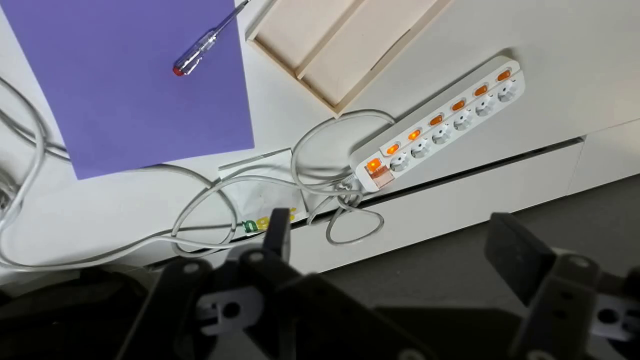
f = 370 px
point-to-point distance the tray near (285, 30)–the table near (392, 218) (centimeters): 44.2
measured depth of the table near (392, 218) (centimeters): 77.5
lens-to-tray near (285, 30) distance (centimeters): 50.0
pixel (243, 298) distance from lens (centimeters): 11.3
